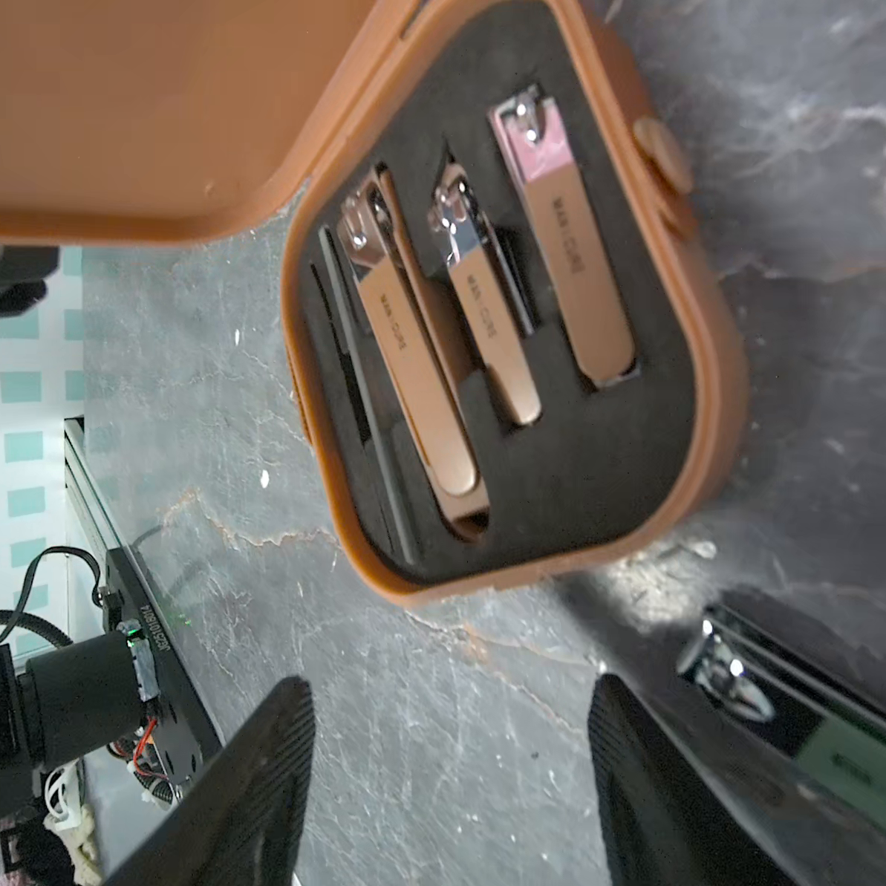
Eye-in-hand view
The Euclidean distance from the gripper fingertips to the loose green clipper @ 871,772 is 6.5 cm.
